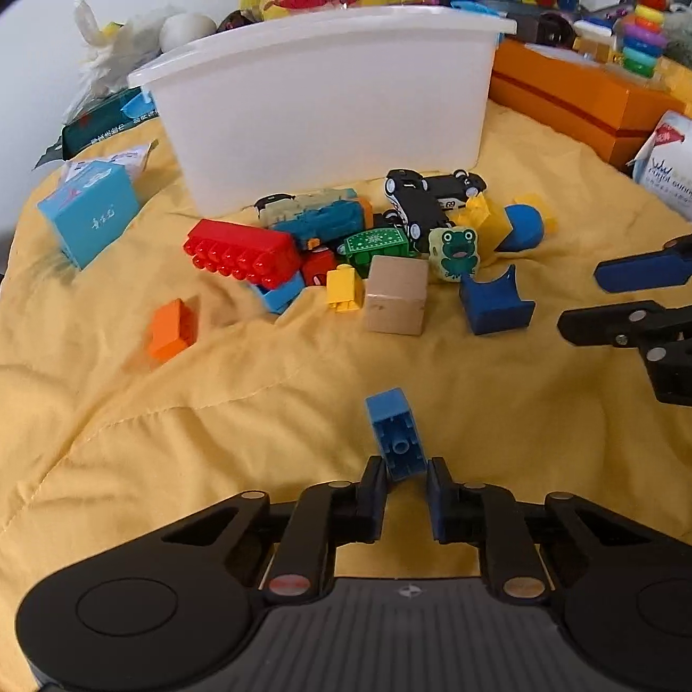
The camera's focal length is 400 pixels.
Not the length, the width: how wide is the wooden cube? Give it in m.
0.028
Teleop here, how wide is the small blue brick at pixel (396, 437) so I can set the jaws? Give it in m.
0.015
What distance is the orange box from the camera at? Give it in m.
0.314
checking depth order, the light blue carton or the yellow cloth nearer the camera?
yellow cloth
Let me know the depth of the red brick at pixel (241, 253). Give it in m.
0.175
